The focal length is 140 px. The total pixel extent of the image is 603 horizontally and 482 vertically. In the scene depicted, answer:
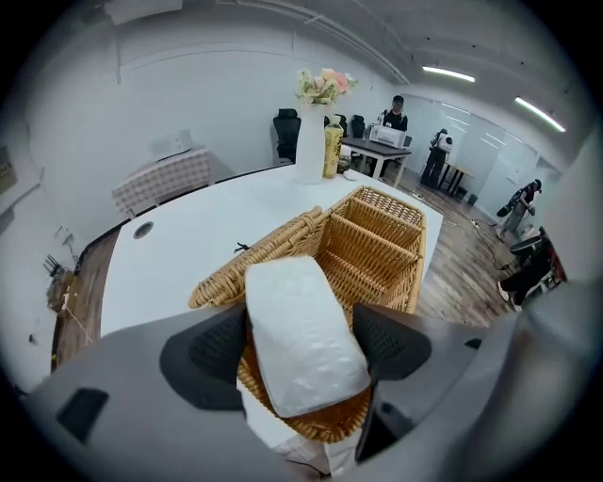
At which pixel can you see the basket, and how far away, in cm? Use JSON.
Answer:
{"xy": [378, 236], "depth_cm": 15.1}

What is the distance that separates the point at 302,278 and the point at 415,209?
0.238 metres

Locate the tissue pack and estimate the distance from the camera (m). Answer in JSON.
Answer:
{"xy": [302, 334], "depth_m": 0.062}

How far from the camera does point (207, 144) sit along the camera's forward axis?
1628 mm

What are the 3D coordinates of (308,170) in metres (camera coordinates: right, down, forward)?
(0.023, -0.216, 0.417)

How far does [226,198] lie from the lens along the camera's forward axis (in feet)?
1.205

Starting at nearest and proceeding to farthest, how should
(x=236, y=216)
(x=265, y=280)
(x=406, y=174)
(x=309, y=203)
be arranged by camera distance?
1. (x=265, y=280)
2. (x=236, y=216)
3. (x=309, y=203)
4. (x=406, y=174)

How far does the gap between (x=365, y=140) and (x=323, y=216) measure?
6.750 feet

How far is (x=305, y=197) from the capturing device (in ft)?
1.256

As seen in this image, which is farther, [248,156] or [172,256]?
[248,156]

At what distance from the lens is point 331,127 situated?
0.373 m

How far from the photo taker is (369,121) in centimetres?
295.1

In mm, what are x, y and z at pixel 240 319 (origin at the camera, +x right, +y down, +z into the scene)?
(-35, 46, 72)

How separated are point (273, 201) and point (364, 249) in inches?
10.51

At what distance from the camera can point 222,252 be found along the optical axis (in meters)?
0.240

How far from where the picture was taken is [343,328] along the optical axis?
6.5 centimetres

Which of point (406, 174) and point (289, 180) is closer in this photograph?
point (289, 180)

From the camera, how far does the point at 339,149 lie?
41.4 cm

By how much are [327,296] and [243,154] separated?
2618 mm
